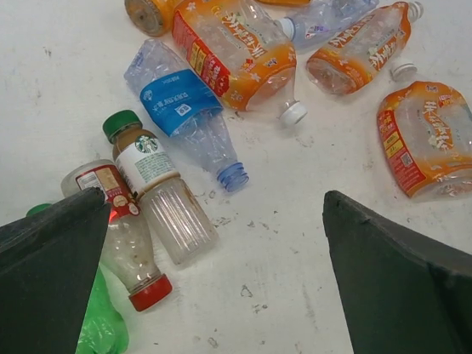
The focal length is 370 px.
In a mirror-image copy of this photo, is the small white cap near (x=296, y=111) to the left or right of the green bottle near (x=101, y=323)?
left
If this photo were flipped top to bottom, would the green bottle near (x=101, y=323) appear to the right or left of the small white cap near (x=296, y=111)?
left
